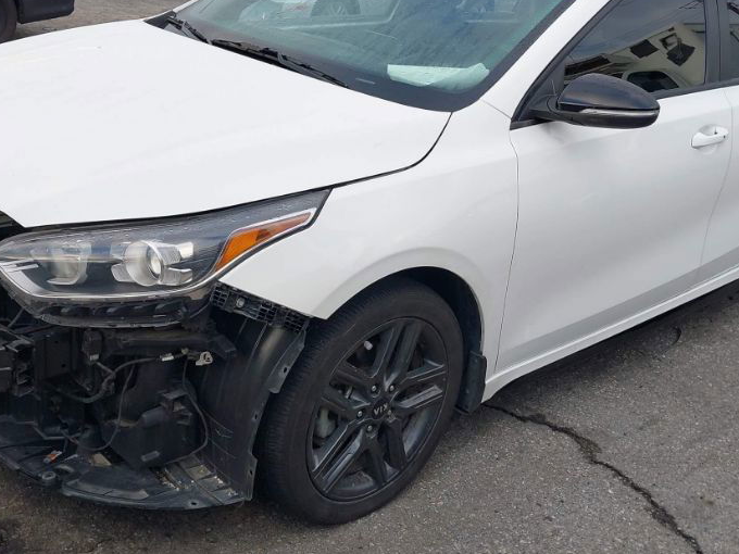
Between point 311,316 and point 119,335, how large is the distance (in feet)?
1.60

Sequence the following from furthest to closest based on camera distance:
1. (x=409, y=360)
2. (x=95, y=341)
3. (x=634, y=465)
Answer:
(x=634, y=465), (x=409, y=360), (x=95, y=341)

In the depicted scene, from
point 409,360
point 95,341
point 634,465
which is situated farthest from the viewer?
point 634,465

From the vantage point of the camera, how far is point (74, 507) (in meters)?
2.96

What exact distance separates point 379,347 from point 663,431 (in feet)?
4.96

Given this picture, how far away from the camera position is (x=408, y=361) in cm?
295

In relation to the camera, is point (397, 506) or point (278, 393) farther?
point (397, 506)

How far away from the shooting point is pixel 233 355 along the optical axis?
2.56m

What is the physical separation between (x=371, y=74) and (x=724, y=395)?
214cm

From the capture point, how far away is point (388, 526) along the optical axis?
305cm

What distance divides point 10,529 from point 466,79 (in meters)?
1.91

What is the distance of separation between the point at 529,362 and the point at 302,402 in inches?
42.2

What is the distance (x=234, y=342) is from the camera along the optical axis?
2574mm

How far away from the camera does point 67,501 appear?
2.98 m

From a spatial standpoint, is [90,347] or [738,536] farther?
[738,536]

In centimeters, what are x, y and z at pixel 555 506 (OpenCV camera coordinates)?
(61, 75, 326)

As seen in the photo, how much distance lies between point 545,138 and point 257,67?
0.97 meters

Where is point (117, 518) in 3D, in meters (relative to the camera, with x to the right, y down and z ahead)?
(-0.75, 0.72, 2.94)

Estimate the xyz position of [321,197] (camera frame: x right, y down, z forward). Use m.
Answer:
(-0.13, -0.21, 2.59)

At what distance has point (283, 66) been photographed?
3246mm

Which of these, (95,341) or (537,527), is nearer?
(95,341)

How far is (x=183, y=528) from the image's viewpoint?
293 centimetres

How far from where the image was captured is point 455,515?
10.3 feet
